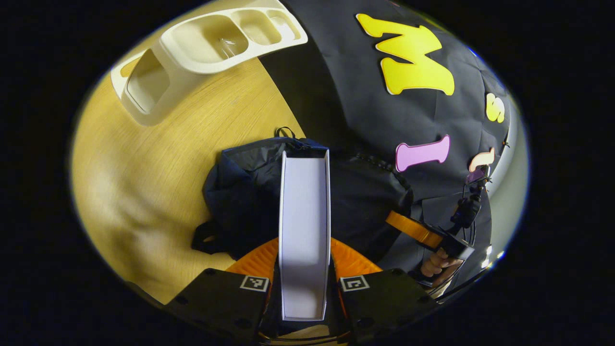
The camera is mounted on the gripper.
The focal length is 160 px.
Query: does pixel (x=243, y=101) sit closer to the lens than pixel (x=235, y=274) does
Yes or no?
Result: no
Query: Could you check which is nearer to the camera, pixel (x=312, y=232) or pixel (x=211, y=111)?
Result: pixel (x=312, y=232)
Query: From the camera, how far is pixel (x=295, y=231)? Use metres.
Result: 0.107
Query: Can you measure pixel (x=211, y=111) to pixel (x=236, y=77)? Use metres.
Result: 0.134
